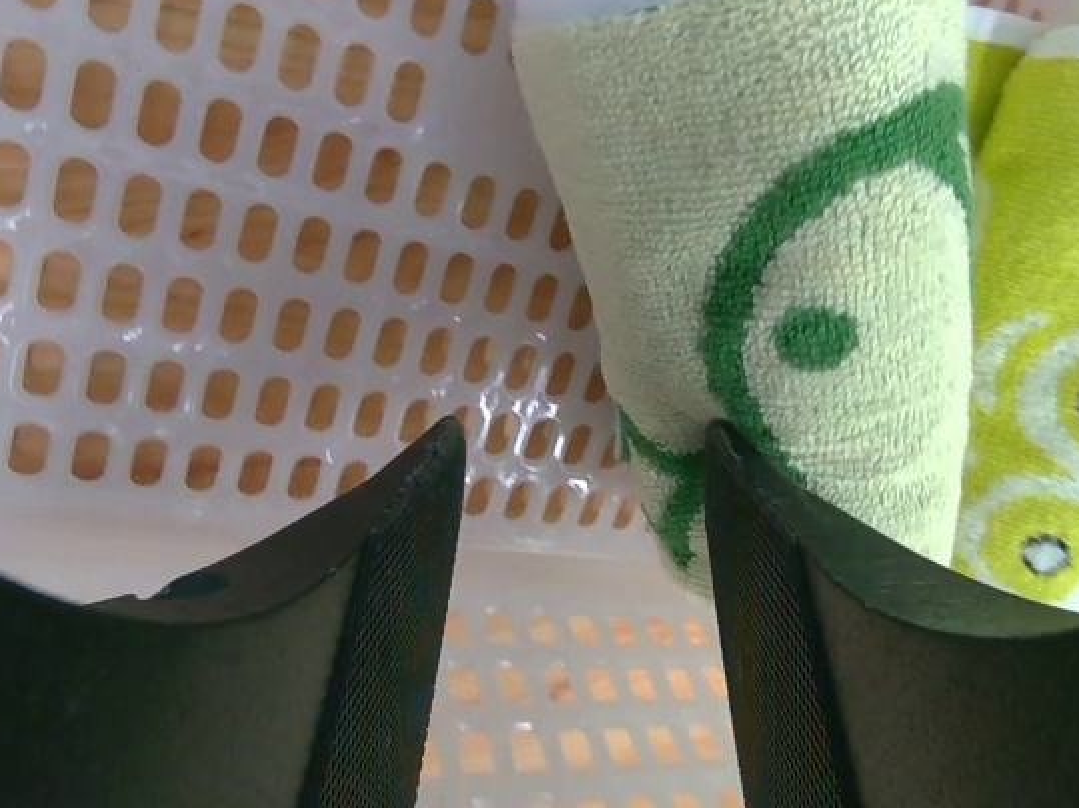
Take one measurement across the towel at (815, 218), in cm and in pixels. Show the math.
Actual size ~ 6.0 cm
Opposite edges: (578, 250), (969, 199)
Size in the image = sqrt((969 - 578)**2 + (250 - 199)**2) = 394 px
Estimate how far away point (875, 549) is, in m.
0.087
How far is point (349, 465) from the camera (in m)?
0.163
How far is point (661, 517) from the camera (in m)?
0.155
